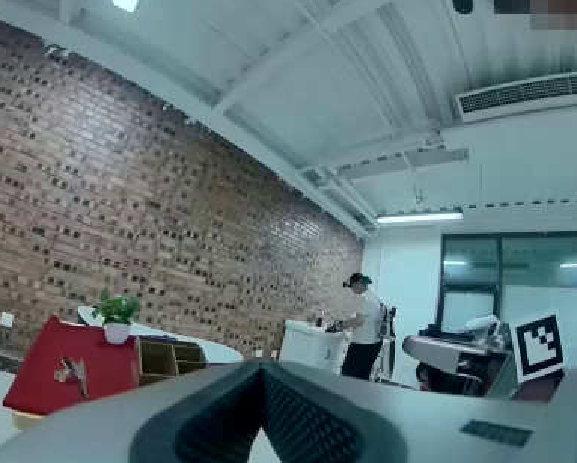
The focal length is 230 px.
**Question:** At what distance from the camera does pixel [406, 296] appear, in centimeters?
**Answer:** 419.4cm

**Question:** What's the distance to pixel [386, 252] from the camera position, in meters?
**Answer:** 4.757m

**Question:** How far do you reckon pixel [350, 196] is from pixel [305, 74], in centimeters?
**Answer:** 215.8cm

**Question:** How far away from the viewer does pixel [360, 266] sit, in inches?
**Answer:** 191.9in

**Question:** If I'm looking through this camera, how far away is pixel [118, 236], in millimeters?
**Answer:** 1572mm

